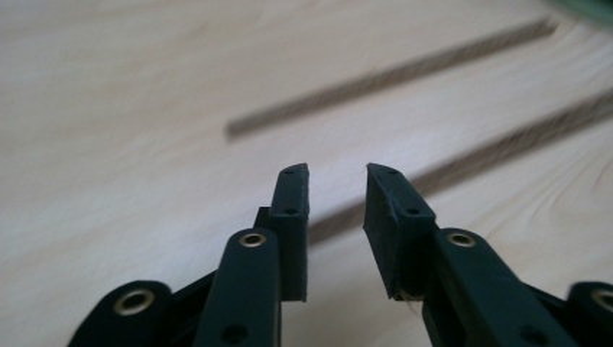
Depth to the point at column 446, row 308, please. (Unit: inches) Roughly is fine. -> 3
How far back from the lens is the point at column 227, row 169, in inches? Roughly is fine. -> 7
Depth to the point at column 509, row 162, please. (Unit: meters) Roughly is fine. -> 0.17
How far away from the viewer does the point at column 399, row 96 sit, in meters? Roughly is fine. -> 0.20
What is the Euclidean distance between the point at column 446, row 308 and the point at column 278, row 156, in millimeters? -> 123
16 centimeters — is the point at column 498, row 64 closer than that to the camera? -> Nope
